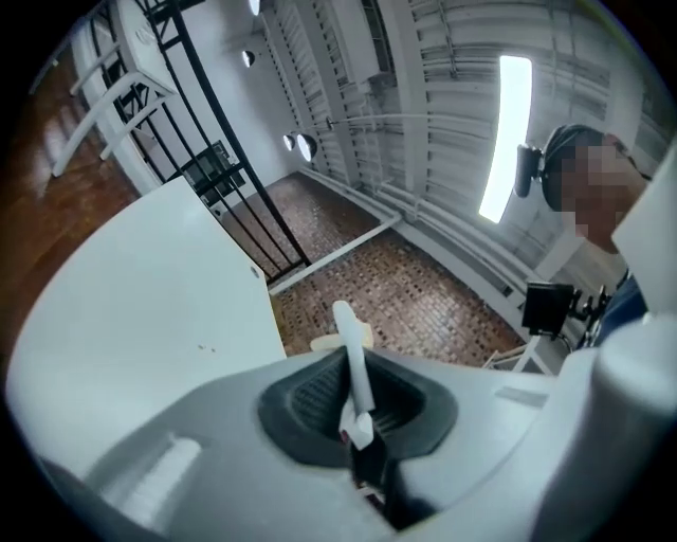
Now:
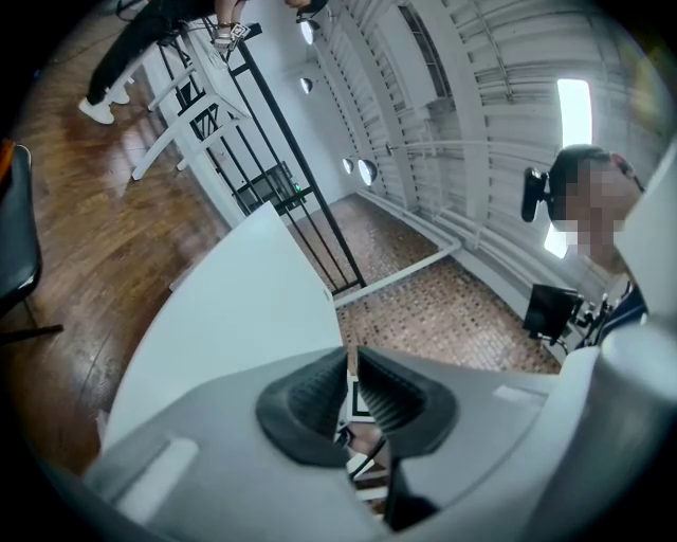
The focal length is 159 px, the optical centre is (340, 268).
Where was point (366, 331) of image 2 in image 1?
[315, 309]
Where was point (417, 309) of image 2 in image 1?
[362, 281]
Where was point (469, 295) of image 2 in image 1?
[410, 264]
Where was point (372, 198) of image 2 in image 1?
[315, 176]
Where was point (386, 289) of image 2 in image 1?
[331, 265]
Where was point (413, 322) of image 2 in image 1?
[359, 294]
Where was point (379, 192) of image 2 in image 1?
[321, 169]
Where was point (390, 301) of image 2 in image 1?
[336, 276]
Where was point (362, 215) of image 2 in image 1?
[304, 193]
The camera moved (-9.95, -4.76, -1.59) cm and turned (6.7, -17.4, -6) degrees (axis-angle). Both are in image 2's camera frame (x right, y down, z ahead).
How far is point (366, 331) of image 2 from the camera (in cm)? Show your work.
Match in image 1: (315, 309)
Lens distortion: small
Without the rotation = (315, 309) rotated by (-6.7, 17.4, 6) degrees = (358, 329)
Shift in x = 358 - 366 = -8 px, too small to triangulate
Depth ≈ 169.4 cm
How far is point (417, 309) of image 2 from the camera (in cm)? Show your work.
Match in image 1: (362, 281)
Lens distortion: small
Without the rotation = (362, 281) rotated by (-6.7, 17.4, 6) degrees = (413, 308)
Shift in x = 413 - 417 = -4 px, too small to triangulate
Depth ≈ 164.4 cm
